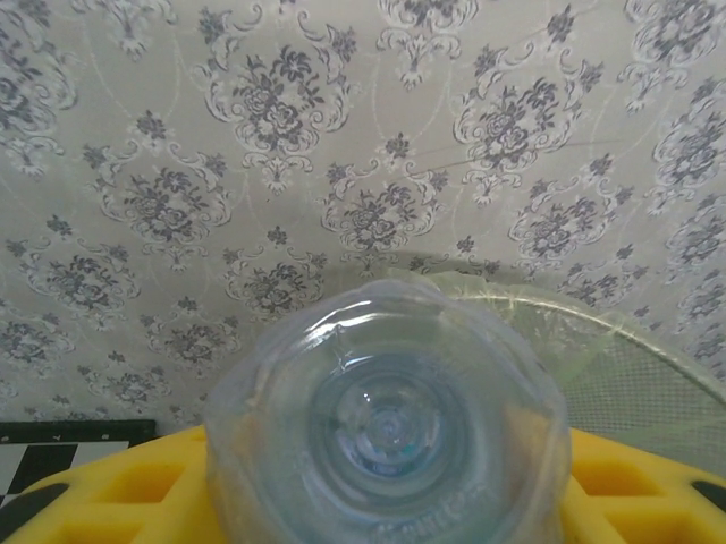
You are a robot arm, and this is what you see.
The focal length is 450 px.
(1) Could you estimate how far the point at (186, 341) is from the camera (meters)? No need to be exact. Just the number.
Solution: 0.33
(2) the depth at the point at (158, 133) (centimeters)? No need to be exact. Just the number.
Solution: 21
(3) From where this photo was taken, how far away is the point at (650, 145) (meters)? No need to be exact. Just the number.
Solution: 0.24
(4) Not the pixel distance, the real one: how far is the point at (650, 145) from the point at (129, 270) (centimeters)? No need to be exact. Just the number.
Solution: 31
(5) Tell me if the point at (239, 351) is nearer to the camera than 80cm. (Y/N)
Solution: Y.
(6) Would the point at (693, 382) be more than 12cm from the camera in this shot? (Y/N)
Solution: Y.
